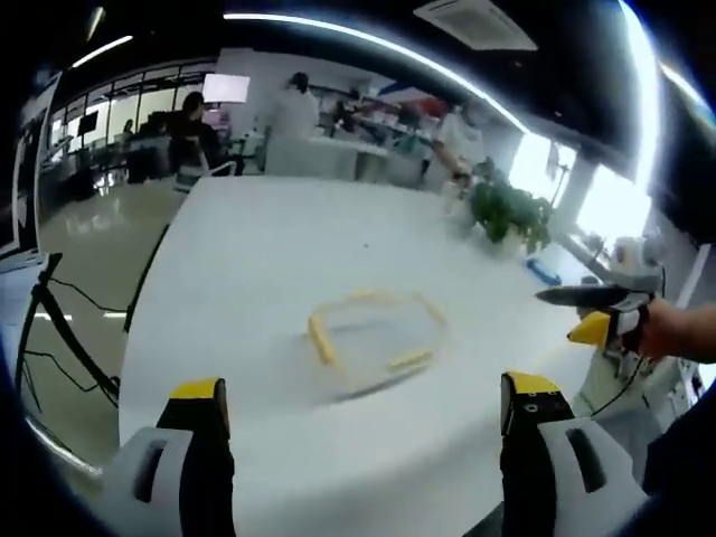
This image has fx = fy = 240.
> distance from pixel column 346, row 210 to pixel column 303, row 148 (meters)?
Approximately 0.46 m.
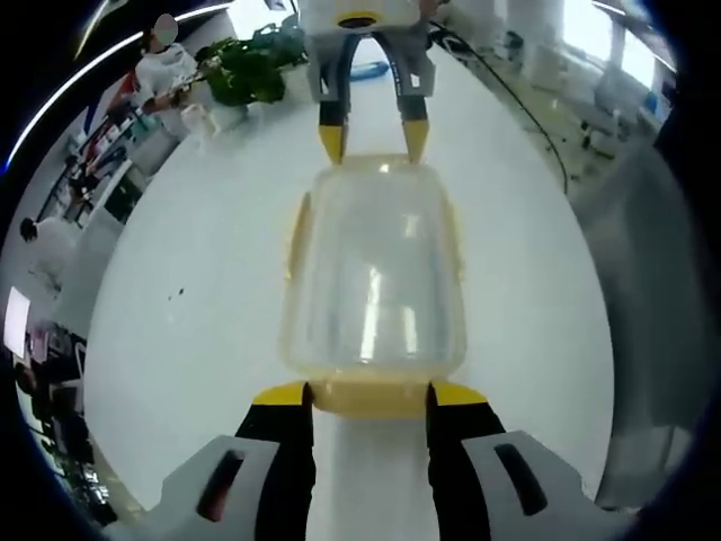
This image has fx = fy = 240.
> distance from pixel column 277, row 301 to pixel column 186, row 325 (meters)?
Approximately 0.16 m.
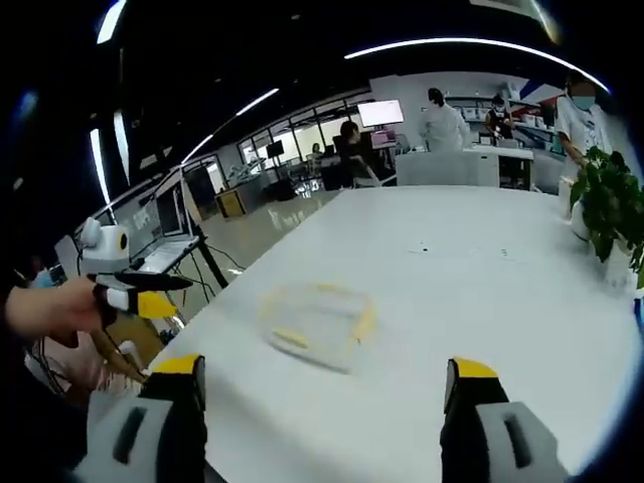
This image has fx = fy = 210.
> distance from pixel column 434, row 120 to pixel column 376, row 95 (meters)?
Approximately 3.00 m.
